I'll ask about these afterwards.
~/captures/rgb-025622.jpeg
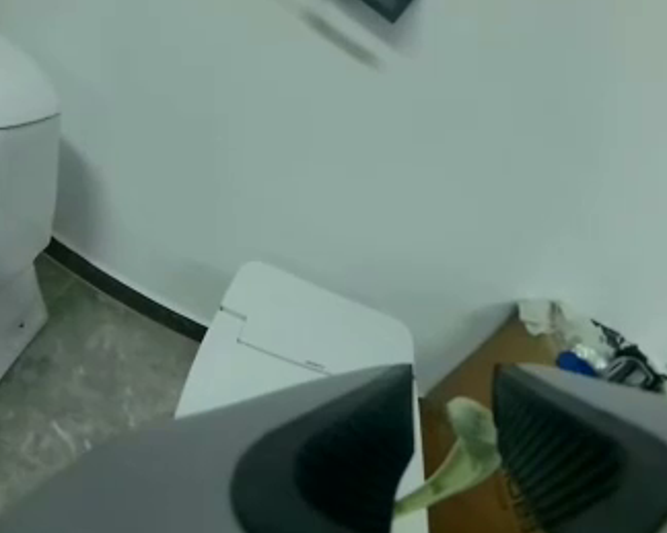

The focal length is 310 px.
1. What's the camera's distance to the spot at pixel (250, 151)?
64.7 centimetres
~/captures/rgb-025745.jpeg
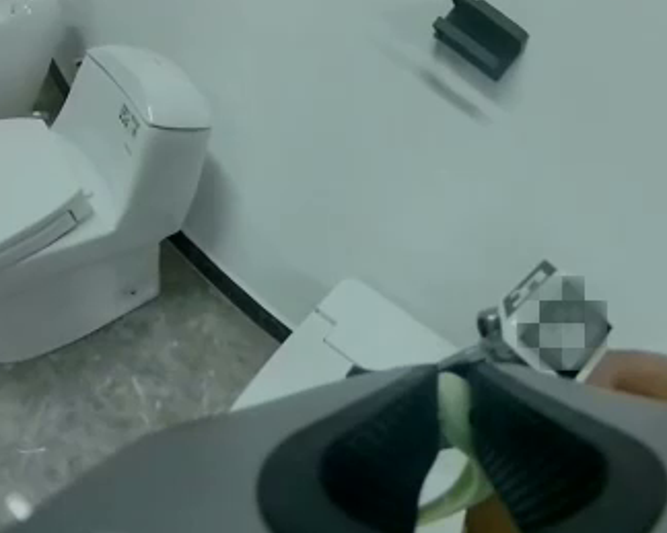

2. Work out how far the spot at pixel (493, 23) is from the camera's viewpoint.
38.8 centimetres
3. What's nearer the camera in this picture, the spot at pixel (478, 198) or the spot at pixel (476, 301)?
The spot at pixel (478, 198)
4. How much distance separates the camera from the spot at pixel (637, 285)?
49.3 centimetres
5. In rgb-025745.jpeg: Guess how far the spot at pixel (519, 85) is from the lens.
46.7 centimetres
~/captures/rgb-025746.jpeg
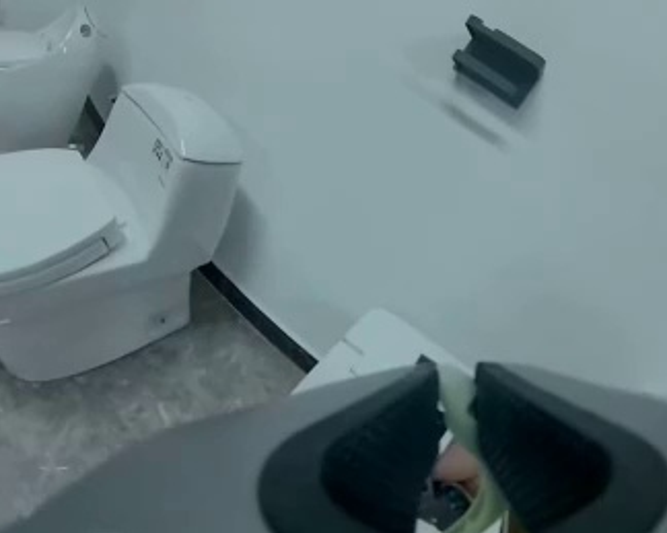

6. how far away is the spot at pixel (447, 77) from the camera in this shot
55.4 centimetres
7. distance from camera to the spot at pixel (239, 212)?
104.0 centimetres
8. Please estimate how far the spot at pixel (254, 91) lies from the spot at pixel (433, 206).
63.4 centimetres
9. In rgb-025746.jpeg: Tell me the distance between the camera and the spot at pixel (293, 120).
81.6 centimetres
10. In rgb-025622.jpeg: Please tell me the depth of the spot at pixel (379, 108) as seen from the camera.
55.1 centimetres
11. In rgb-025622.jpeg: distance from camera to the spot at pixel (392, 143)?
58.7 centimetres
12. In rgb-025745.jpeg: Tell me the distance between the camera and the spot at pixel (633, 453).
3.6 centimetres
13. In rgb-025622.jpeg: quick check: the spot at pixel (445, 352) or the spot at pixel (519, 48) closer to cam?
The spot at pixel (519, 48)
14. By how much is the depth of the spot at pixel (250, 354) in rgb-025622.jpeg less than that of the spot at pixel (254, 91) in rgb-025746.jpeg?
33.1 centimetres
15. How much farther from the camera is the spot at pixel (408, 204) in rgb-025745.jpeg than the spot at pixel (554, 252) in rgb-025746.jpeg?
15.3 centimetres
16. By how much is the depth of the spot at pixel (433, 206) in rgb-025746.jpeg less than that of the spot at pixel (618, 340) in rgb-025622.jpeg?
11.0 centimetres
